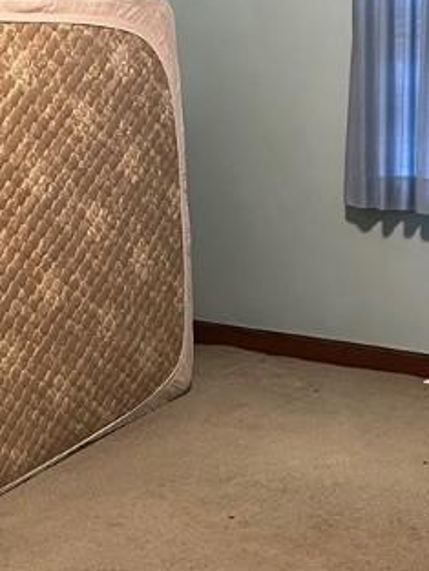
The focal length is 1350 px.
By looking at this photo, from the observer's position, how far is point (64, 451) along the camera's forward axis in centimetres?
381

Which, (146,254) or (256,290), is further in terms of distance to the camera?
(256,290)

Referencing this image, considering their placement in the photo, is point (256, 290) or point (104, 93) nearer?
point (104, 93)

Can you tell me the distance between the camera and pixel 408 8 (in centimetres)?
431

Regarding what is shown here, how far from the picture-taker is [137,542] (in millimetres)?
3280

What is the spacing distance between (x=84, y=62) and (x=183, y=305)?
90cm

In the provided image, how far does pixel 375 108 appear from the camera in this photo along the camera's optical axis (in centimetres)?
442

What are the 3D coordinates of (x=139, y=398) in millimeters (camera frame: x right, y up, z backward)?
(-229, -345, -4126)

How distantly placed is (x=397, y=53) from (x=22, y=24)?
1.36 meters

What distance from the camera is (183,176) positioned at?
4.23 m

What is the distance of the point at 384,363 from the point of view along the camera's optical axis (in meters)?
4.65

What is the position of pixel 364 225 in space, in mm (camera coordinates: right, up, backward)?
(515, 208, -4628)

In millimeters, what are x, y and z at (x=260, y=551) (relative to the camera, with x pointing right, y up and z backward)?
(108, -632, -3220)

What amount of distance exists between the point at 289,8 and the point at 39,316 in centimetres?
162

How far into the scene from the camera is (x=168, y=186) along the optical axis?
4.17 m

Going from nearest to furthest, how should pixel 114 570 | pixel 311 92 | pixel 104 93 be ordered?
pixel 114 570 → pixel 104 93 → pixel 311 92

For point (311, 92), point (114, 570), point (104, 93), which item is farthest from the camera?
point (311, 92)

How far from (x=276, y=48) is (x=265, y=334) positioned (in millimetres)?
1033

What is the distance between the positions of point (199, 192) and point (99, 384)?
1238 mm

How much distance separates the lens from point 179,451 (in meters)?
3.89

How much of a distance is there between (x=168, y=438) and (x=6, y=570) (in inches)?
37.3

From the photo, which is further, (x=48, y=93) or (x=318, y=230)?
(x=318, y=230)

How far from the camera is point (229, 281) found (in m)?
4.97
